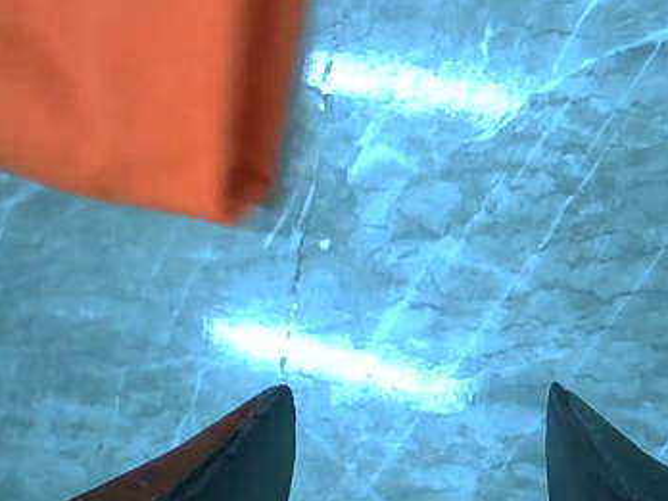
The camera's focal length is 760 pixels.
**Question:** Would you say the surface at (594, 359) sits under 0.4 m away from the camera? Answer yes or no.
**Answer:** yes

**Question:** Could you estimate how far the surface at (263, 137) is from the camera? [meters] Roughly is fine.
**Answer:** 0.28

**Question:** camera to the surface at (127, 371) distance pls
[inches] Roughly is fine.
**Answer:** 12

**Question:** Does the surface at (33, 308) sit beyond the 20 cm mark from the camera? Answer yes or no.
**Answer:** yes

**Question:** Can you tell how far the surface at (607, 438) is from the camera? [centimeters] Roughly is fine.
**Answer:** 11

